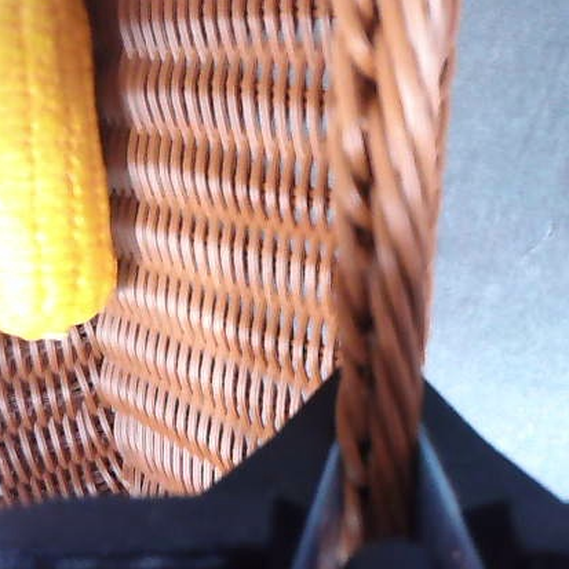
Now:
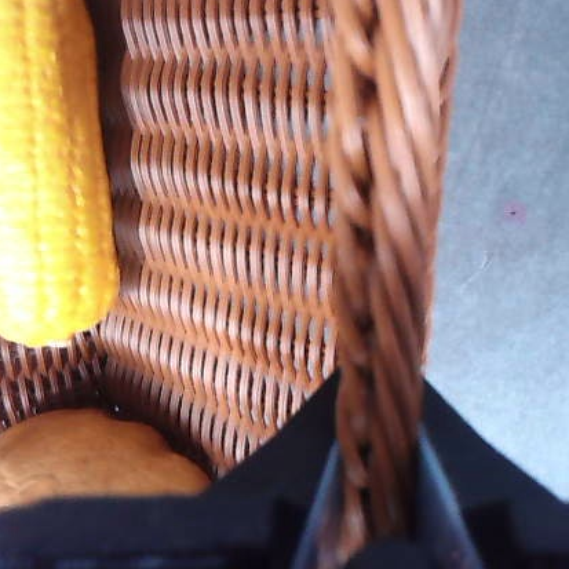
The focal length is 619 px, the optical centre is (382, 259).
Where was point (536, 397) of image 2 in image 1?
out of view
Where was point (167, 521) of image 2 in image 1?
on the gripper
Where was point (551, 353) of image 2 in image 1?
out of view
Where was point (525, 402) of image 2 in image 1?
out of view
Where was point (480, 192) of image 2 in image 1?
[547, 160]
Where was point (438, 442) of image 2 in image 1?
on the gripper
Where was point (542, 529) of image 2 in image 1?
on the gripper
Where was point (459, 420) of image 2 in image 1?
on the gripper
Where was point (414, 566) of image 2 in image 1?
on the gripper
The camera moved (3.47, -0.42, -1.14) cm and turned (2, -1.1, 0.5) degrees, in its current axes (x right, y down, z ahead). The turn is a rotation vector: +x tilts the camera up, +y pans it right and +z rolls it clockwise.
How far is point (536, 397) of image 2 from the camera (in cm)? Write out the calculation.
In image 1: out of view, so can't triangulate
Depth by eye ~ 31.6 cm
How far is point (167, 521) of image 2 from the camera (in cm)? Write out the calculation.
In image 1: it moves with the camera, so can't triangulate
Depth by eye ~ 5.5 cm
